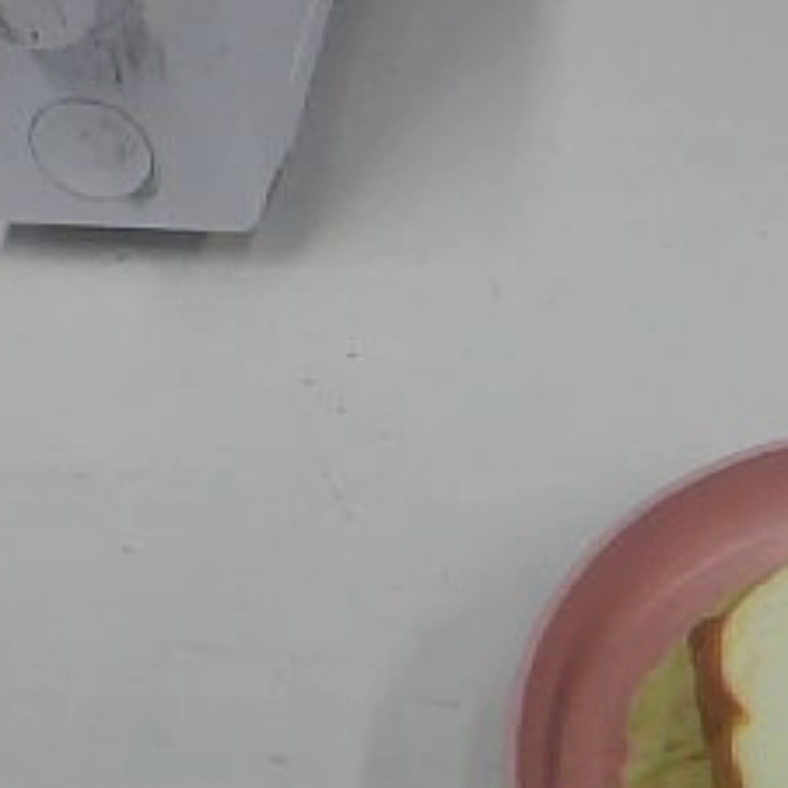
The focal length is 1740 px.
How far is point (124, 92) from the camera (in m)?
0.50
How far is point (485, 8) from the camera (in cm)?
64.1
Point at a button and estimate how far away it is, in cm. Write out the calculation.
Location: (99, 155)
Edges: (33, 148), (152, 148)
Span in the image = 152 - 33 = 119 px
Physical span ≈ 3.6 cm
Depth = focal length × physical span / span in the image = 1740 × 3.6 / 119 = 52.6 cm
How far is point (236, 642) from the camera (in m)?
0.45
